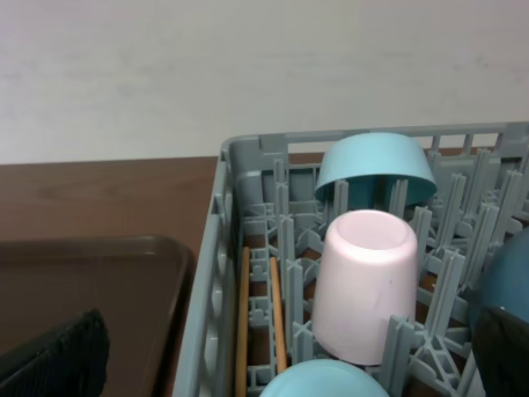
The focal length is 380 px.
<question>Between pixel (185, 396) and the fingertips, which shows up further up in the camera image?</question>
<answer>the fingertips</answer>
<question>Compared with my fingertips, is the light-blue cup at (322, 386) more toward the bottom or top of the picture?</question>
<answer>bottom</answer>
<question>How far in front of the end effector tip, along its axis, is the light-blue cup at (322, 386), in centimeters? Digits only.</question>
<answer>2.8</answer>
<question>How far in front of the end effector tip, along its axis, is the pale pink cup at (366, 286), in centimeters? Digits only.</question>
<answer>10.9</answer>
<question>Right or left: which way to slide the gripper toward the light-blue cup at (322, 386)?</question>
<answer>right</answer>
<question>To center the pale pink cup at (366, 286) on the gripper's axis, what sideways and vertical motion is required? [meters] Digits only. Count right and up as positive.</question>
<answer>(0.049, -0.065)</answer>
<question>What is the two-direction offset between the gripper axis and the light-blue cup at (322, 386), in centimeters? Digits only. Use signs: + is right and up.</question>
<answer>(1.6, -5.1)</answer>
